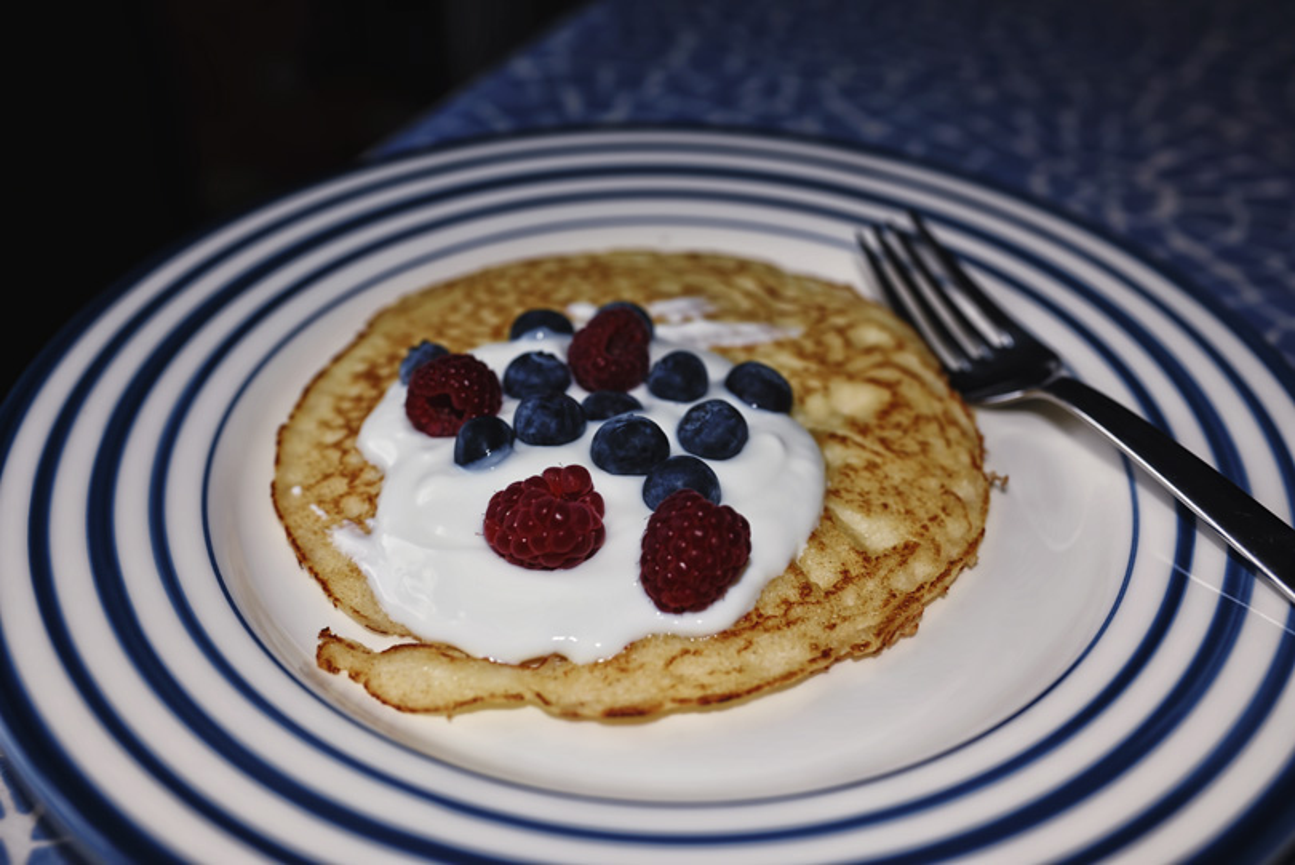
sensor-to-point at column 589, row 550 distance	30.0 centimetres
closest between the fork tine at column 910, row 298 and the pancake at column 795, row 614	the pancake
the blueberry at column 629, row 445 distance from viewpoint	31.1 centimetres
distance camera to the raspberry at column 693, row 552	28.9 centimetres
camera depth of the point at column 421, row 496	31.4 centimetres
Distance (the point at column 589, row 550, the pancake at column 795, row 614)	3.9 centimetres
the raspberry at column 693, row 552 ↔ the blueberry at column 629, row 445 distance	3.1 centimetres
